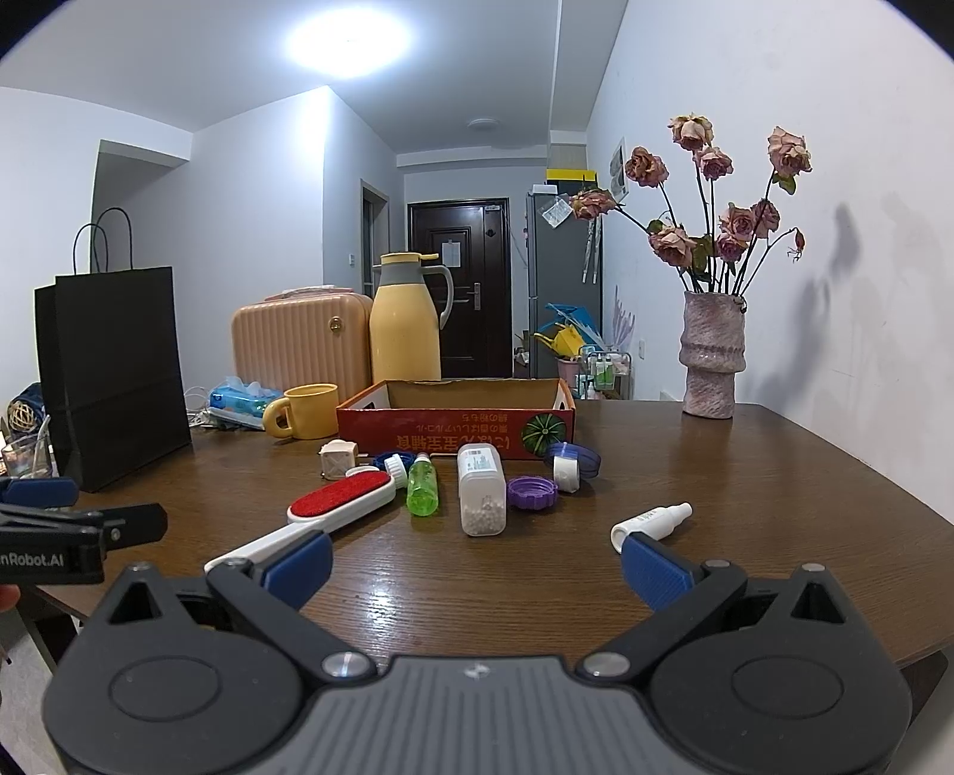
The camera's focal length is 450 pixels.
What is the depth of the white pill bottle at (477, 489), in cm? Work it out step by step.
Physical span ≈ 4.3 cm
Edges: (458, 491), (506, 488)
Span in the image = √((506 − 458)² + (491 − 488)²) = 48 px
Depth = focal length × physical span / span in the image = 450 × 4.3 / 48 = 40.3 cm
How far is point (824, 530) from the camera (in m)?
0.361
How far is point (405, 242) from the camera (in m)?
4.824
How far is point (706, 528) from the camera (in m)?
0.396
